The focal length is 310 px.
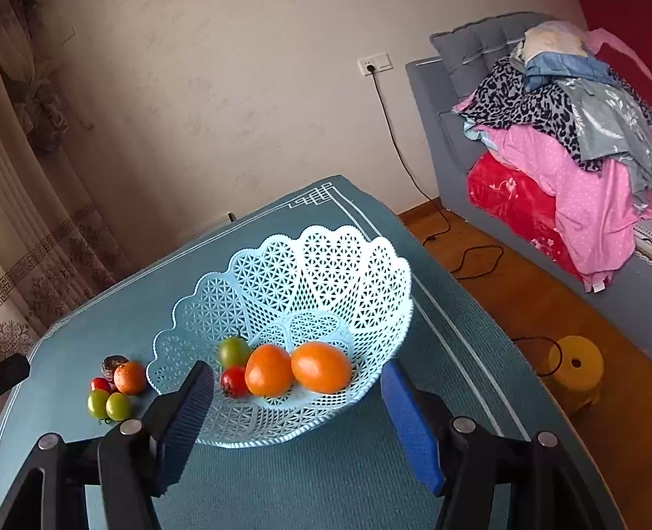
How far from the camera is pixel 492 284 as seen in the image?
1191mm

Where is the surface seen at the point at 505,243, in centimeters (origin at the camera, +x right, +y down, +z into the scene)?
(86.6, -11.3, 130.5)

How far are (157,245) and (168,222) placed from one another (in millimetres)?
146

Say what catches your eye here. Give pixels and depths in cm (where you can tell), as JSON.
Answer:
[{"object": "green tomato", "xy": [234, 351], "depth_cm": 24.5}, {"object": "red tomato", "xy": [234, 381], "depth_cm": 21.8}, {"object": "light blue lattice basket", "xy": [326, 275], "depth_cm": 29.5}, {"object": "yellow stool", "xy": [573, 365]}]

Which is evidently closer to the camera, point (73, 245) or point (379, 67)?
point (73, 245)

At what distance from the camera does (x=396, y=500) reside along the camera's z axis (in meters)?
0.136

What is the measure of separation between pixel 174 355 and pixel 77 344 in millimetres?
343

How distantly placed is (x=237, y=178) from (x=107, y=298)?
3.348ft

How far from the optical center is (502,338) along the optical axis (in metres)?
0.202

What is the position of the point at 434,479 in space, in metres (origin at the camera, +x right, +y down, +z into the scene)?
(0.029, 0.053, 0.061)

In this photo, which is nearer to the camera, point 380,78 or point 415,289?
point 415,289

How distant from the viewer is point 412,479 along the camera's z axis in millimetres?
145

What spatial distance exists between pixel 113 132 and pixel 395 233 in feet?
4.716

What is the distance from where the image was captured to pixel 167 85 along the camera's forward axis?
1103mm

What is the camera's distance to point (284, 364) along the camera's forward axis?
8.32 inches

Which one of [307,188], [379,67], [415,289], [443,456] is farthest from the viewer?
[379,67]

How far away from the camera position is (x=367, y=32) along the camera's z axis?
48.33 inches

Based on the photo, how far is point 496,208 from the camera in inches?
48.65
